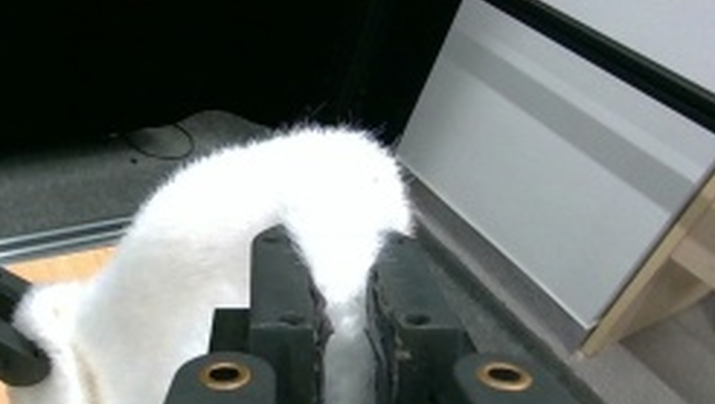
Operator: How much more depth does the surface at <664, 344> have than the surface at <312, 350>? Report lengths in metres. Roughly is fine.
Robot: roughly 1.6 metres
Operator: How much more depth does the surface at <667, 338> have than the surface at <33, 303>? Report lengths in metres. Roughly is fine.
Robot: roughly 1.5 metres
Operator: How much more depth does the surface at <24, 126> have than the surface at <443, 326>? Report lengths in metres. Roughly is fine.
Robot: roughly 1.4 metres
